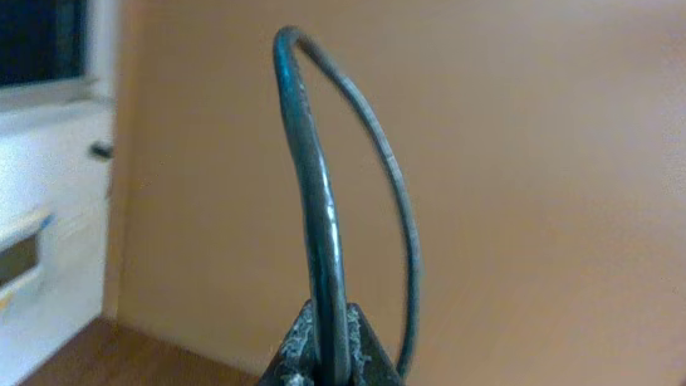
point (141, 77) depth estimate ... 55 cm
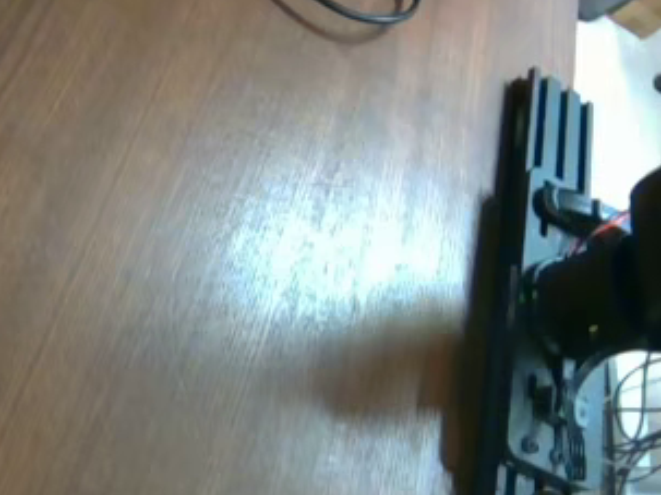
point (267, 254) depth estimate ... 40 cm
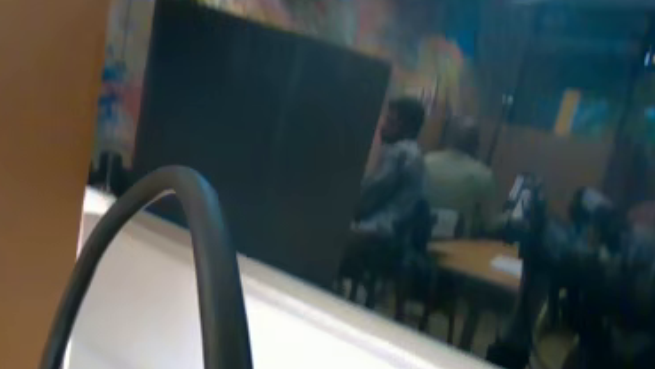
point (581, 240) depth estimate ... 77 cm
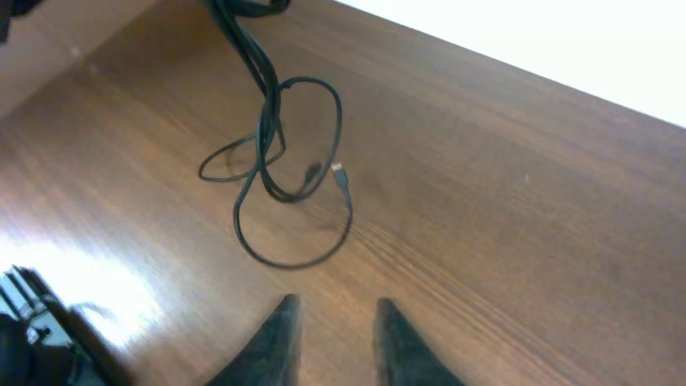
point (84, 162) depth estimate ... 63 cm
